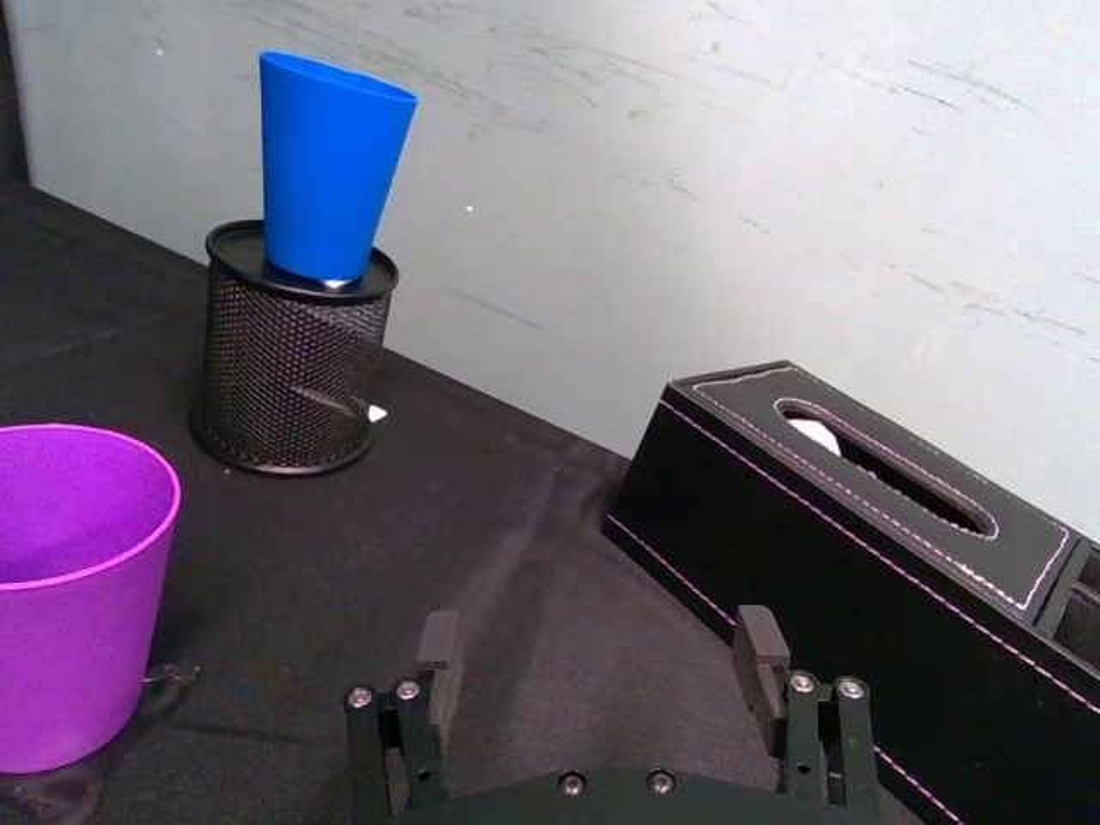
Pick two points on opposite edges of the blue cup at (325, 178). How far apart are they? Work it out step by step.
True span ~ 5.1 cm
Edges: (262, 160), (388, 196)
Span in the image = sqrt((388 - 262)**2 + (196 - 160)**2) = 131 px
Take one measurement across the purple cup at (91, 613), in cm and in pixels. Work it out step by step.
True span ~ 9.3 cm
Edges: (91, 427), (91, 753)
Span in the image = 753 - 427 = 326 px
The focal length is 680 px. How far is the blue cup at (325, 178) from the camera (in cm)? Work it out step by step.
Distance from the camera = focal length * true span / span in the image = 680 * 5.1 / 131 = 26.5 cm
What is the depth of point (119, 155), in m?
0.83
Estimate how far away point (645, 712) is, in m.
0.27
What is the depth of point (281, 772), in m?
0.21
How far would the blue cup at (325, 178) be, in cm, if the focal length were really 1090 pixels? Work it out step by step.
Distance from the camera = focal length * true span / span in the image = 1090 * 5.1 / 131 = 42.4 cm
